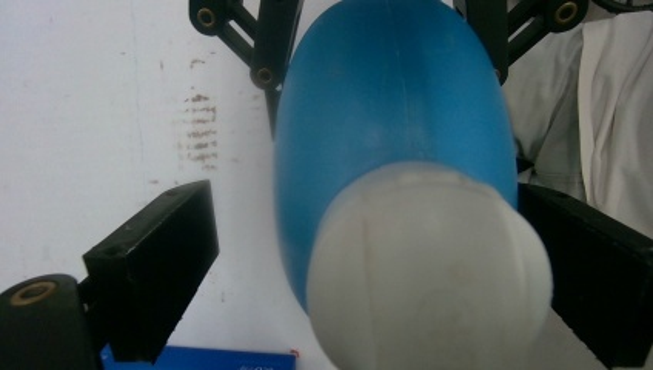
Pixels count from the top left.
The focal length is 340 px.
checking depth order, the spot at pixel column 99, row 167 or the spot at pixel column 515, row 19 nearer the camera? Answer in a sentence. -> Measured from the camera, the closer of the spot at pixel column 99, row 167 and the spot at pixel column 515, row 19 is the spot at pixel column 515, row 19.
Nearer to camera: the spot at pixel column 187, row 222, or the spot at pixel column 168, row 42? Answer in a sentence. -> For the spot at pixel column 187, row 222 versus the spot at pixel column 168, row 42, closer to the camera is the spot at pixel column 187, row 222.
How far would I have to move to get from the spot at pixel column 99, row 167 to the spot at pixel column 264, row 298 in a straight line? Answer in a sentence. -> Taking depth into account, the spot at pixel column 99, row 167 and the spot at pixel column 264, row 298 are 21.2 centimeters apart.
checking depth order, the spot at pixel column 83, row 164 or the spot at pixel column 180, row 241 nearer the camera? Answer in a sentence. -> Checking the spot at pixel column 83, row 164 against the spot at pixel column 180, row 241, the one with less depth is the spot at pixel column 180, row 241.
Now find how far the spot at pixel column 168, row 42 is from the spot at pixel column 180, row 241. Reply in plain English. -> Straight-line distance, the spot at pixel column 180, row 241 to the spot at pixel column 168, row 42: 28.5 centimeters.
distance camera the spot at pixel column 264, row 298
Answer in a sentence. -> The scene depth at the spot at pixel column 264, row 298 is 34.3 centimeters.
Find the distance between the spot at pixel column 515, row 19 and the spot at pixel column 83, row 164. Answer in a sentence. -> Between the spot at pixel column 515, row 19 and the spot at pixel column 83, row 164, the distance is 38.6 centimeters.
